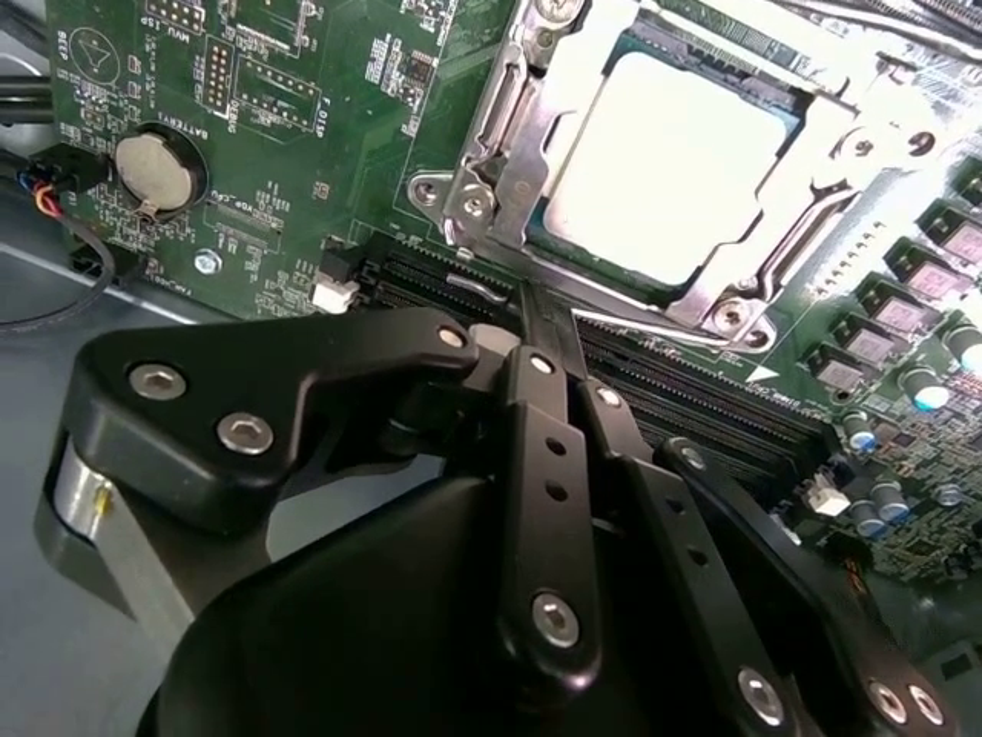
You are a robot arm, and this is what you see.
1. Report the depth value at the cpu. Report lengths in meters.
0.129 m.
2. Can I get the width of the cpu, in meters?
0.043 m.
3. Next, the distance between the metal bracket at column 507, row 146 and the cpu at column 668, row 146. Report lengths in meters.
0.035 m.
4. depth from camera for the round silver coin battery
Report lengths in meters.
0.153 m.
